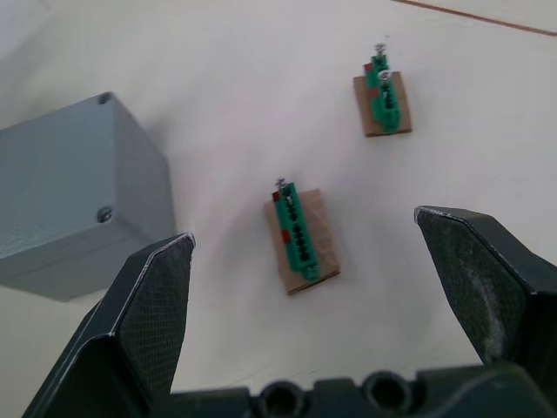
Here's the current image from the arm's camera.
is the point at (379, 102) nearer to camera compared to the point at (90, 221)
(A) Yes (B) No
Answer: B
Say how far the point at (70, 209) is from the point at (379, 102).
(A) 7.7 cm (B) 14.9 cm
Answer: B
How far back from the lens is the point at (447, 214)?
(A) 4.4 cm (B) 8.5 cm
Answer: B
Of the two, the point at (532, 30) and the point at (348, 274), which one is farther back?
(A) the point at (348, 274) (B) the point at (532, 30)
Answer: B
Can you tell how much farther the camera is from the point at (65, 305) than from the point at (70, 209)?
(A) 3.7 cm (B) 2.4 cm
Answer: A
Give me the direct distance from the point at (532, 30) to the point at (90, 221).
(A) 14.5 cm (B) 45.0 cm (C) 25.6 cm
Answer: C
